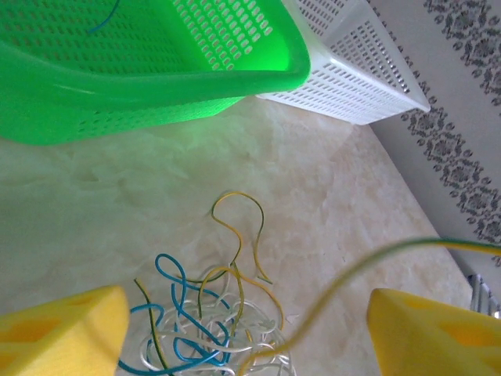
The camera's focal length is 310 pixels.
If something struck the green plastic basket at pixel (167, 60) on its right as seen in the photo, would the green plastic basket at pixel (167, 60) move toward the edge or the middle of the frame? Answer: the edge
Which vertical rule-of-thirds line is the white basket at pixel (361, 84) farther from: left or right? Answer: left
